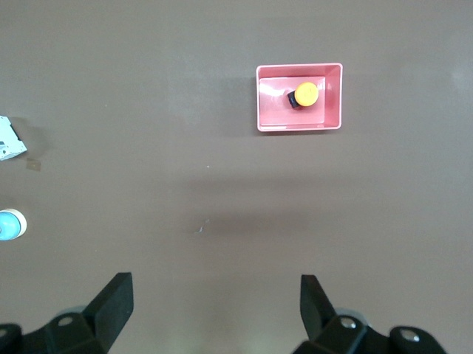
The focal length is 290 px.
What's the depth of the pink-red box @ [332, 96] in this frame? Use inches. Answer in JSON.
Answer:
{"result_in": 20.2}
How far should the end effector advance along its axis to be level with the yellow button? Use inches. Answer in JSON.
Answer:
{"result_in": 12.9}
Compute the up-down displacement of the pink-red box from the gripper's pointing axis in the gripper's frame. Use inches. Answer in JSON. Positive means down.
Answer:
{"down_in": -6.5}
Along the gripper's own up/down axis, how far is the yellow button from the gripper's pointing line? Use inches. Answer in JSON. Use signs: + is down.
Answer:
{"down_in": -6.3}
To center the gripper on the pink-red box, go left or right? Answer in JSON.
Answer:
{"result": "right"}
